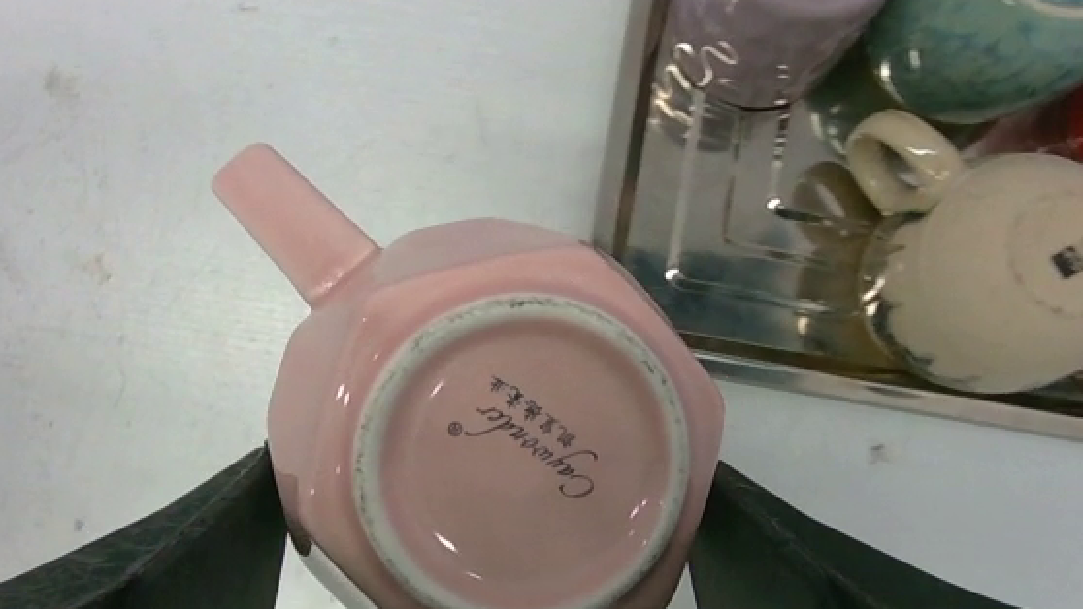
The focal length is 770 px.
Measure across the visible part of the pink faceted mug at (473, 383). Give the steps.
True span ≈ 6.7 cm
Endpoints: (269, 428), (678, 338)
Span in pixels = √((678 − 269)² + (428 − 338)²) = 419 px
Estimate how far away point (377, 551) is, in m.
0.10
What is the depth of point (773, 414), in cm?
37.5
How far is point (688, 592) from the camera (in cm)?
37.2
